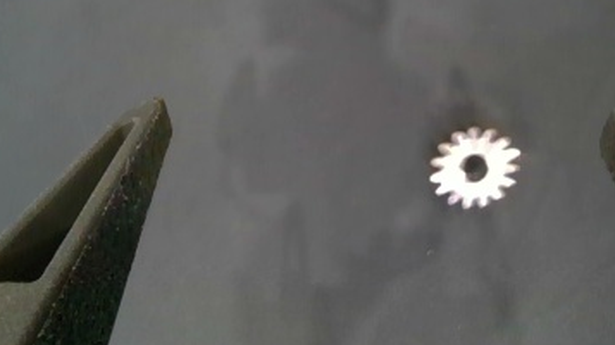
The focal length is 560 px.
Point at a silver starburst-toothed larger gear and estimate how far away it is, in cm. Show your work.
Location: (474, 166)
Edge pixels: (434, 168), (517, 168)
Size in pixels = 517 - 434 = 83 px
Real size: about 4.2 cm
Distance = focal length * real size / size in pixels = 560 * 4.2 / 83 = 28.3 cm
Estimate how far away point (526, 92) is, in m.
0.295
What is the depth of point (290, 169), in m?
0.305
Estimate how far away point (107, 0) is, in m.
0.278
